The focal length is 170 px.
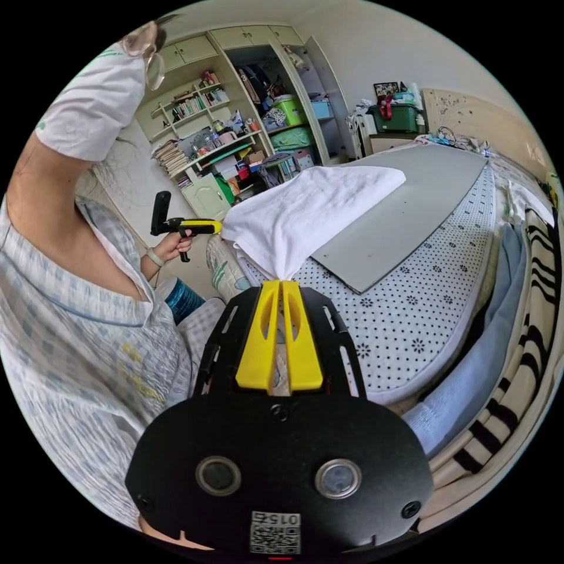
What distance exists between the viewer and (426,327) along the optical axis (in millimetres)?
132

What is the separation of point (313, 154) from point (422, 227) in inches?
111.98

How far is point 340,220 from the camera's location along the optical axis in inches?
10.41

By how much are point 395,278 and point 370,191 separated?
0.730ft

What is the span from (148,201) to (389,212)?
9.866 ft

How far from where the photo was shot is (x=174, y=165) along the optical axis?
1422mm

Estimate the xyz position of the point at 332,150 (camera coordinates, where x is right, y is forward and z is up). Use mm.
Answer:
(859, 2284, 2394)

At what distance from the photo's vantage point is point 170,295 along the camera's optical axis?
0.84 meters

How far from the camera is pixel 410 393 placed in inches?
4.38

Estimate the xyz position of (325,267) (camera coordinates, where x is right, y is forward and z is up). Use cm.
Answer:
(5.8, 23.1, 2.7)

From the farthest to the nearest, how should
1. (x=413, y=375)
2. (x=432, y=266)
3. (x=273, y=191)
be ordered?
(x=273, y=191) > (x=432, y=266) > (x=413, y=375)

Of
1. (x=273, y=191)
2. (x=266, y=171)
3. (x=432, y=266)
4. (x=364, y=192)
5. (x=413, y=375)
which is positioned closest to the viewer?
(x=413, y=375)

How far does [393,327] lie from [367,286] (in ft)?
0.19

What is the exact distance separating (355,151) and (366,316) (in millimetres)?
2526

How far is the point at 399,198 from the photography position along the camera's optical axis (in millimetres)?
275

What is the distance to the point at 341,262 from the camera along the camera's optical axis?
0.731ft

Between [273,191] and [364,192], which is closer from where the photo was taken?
[364,192]

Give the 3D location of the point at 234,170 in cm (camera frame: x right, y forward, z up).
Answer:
(-72.6, 202.9, 170.4)

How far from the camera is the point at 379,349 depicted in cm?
14.4

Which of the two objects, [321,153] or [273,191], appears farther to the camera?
[321,153]

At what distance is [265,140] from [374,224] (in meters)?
2.41

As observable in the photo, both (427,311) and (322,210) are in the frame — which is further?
(322,210)

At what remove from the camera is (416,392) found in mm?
110
